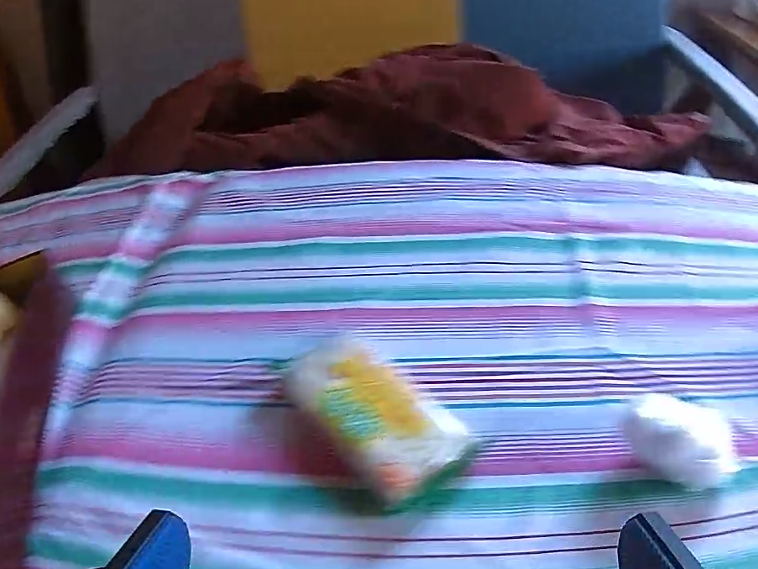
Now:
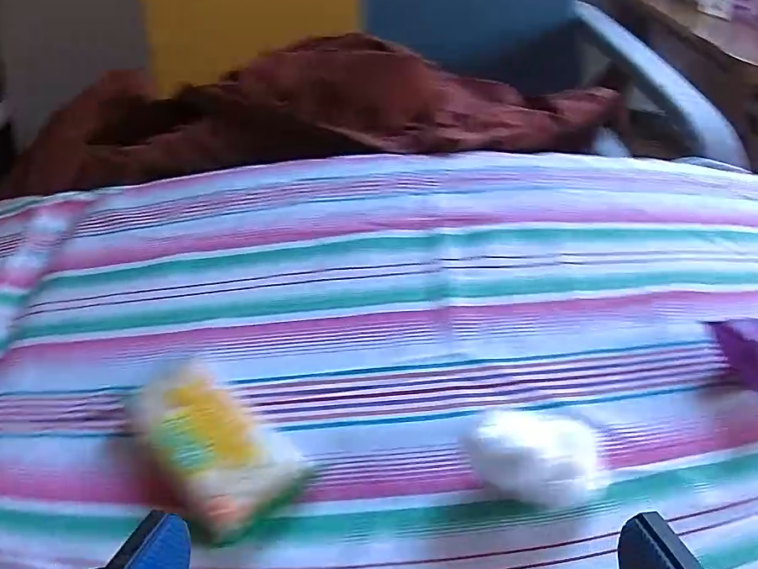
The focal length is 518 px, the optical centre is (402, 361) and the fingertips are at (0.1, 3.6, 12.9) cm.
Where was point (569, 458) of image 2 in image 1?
[711, 441]
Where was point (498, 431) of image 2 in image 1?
[653, 412]
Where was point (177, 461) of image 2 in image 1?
[344, 430]
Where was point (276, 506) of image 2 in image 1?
[445, 478]
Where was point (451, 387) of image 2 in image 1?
[596, 377]
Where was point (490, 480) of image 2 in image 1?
[645, 458]
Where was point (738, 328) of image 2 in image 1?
out of view
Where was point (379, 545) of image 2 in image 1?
[541, 517]
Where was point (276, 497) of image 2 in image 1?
[445, 469]
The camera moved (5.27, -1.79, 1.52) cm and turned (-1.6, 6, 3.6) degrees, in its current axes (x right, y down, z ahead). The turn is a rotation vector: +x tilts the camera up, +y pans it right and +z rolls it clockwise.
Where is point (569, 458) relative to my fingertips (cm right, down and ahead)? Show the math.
Match in image 1: (711, 441)
Lens distortion: too large to triangulate
Depth by eye ≈ 20.2 cm
Right of the camera ≈ 6.8 cm
Down from the camera ≈ 3.9 cm
Offset = (right, down, depth) − fingertips = (6.8, 3.9, 20.2) − (0.1, 3.6, 12.9) = (6.7, 0.3, 7.3) cm
Is that point where the fingertips would close? no
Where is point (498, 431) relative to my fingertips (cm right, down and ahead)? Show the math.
Match in image 1: (653, 412)
Lens distortion: too large to triangulate
Depth by eye ≈ 20.4 cm
Right of the camera = (x − centre x) × depth ÷ focal length = (498 − 402) × 20.4 ÷ 518 = 3.8 cm
Down from the camera = (y − centre y) × depth ÷ focal length = (431 − 361) × 20.4 ÷ 518 = 2.8 cm
Offset = (right, down, depth) − fingertips = (3.8, 2.8, 20.4) − (0.1, 3.6, 12.9) = (3.7, -0.8, 7.5) cm
Is that point where the fingertips would close? no
